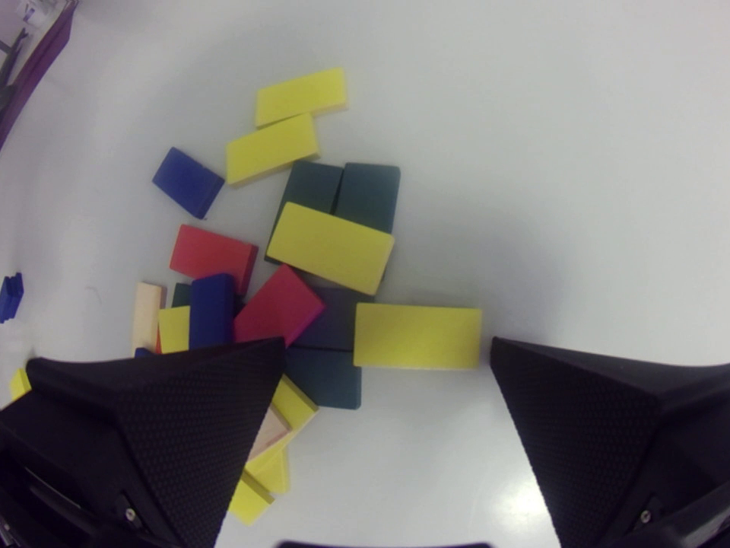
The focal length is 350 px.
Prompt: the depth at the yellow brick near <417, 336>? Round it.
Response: Along the camera's viewing axis, the yellow brick near <417, 336> is 11 cm out.

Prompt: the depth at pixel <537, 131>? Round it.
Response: Along the camera's viewing axis, pixel <537, 131> is 12 cm out.

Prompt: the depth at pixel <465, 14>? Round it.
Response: Along the camera's viewing axis, pixel <465, 14> is 13 cm out.

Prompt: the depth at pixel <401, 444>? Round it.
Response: Along the camera's viewing axis, pixel <401, 444> is 12 cm out.

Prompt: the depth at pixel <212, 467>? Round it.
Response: Along the camera's viewing axis, pixel <212, 467> is 7 cm out.

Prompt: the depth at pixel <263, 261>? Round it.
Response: Along the camera's viewing axis, pixel <263, 261> is 13 cm out.

